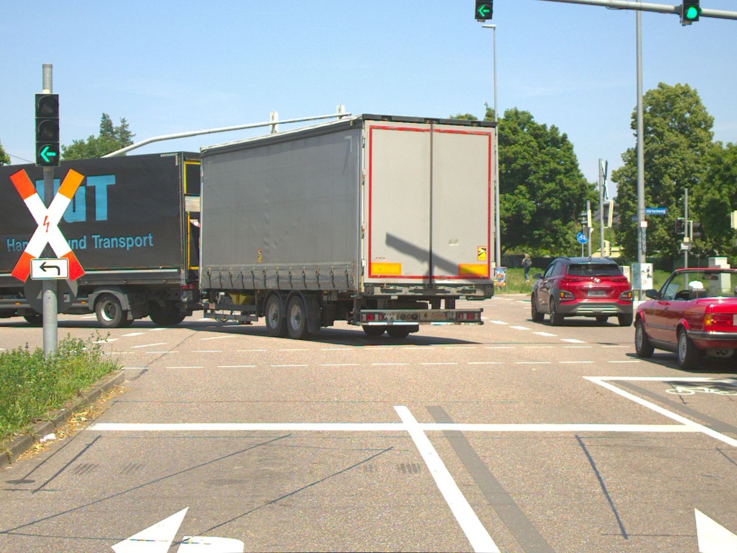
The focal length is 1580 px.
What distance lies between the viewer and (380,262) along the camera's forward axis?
25.5 metres

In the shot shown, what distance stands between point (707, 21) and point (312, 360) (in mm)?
8411

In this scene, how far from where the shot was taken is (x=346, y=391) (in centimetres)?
1733

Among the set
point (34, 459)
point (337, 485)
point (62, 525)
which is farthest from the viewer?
point (34, 459)

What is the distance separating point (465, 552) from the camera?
26.7ft

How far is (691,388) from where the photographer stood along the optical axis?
1792 cm

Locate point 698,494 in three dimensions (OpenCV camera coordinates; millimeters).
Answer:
(2118, 1386, 10153)

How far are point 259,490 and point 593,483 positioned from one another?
2221mm

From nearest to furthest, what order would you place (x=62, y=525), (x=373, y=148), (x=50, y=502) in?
(x=62, y=525) → (x=50, y=502) → (x=373, y=148)

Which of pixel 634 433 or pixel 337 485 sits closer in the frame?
pixel 337 485

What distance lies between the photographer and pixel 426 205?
2588 cm

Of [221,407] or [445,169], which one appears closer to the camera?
[221,407]

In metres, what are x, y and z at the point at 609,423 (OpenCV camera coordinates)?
(2.18, 1.32, 14.29)

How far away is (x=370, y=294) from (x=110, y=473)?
1651 cm

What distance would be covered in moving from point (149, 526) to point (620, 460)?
13.9 feet

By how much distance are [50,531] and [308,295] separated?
1974cm

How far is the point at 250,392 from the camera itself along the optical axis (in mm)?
16959

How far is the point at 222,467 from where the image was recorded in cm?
1109

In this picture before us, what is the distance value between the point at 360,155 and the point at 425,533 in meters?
17.8

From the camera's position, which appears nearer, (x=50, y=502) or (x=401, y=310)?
(x=50, y=502)

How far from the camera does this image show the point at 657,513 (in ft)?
30.8

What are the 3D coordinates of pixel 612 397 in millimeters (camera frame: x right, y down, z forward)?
(2596, 1277, 16847)

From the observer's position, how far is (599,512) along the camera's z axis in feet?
31.0
